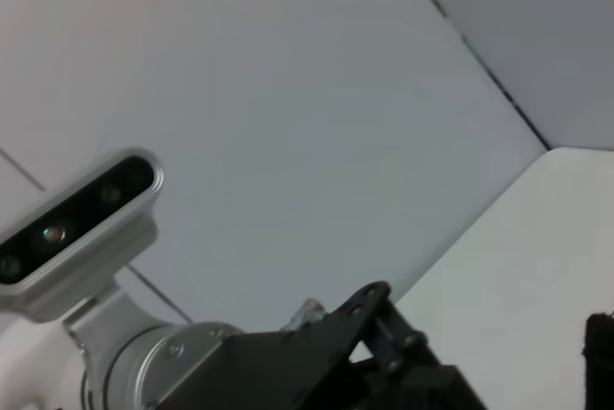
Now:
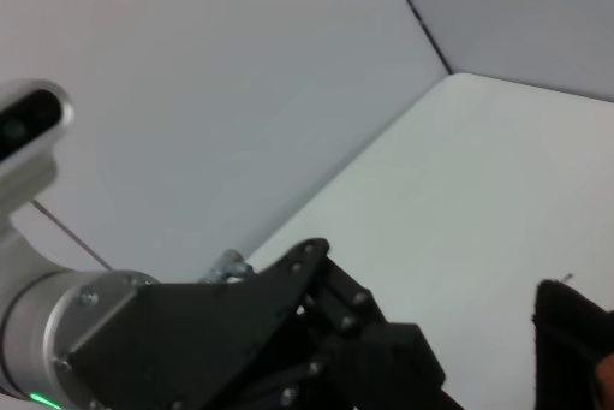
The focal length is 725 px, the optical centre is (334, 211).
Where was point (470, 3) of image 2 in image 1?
[558, 78]
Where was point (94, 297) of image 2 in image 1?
[181, 349]
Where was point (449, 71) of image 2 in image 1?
[547, 148]
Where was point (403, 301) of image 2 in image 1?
[509, 375]
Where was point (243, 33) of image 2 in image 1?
[340, 127]
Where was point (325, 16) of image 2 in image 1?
[416, 105]
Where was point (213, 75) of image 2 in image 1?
[313, 168]
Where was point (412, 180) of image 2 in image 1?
[514, 255]
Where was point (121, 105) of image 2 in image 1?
[231, 201]
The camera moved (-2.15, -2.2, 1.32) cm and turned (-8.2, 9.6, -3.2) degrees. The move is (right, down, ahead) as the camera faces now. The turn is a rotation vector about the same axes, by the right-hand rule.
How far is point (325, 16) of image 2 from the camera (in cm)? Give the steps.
Same point in image 1: (416, 105)
Lens distortion: small
Corrected for the turn = (416, 105) rotated by (8.2, -9.6, 3.2) degrees = (304, -2)
Disparity in x = 304 − 325 = -21 px
Pixels from centre = 304 − 334 = -30 px
Depth = (focal length × move right − pixels from centre × move ahead) / disparity = (725 × (-2.15) − (-30) × 1.32) / (-21) = (-1558.75 − (-39.6)) / (-21) = -1519.15 / (-21) = 72.3 cm
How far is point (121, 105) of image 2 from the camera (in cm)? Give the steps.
Same point in image 1: (231, 201)
Lens distortion: small
Corrected for the turn = (231, 201) rotated by (8.2, -9.6, 3.2) degrees = (104, 84)
Disparity in y = 84 − 105 = -21 px
Pixels from centre = 84 − 211 = -127 px
Depth = (focal length × move down − pixels from centre × move ahead) / disparity = (725 × (-2.2) − (-127) × 1.32) / (-21) = (-1595 − (-167.64)) / (-21) = -1427.36 / (-21) = 68.0 cm
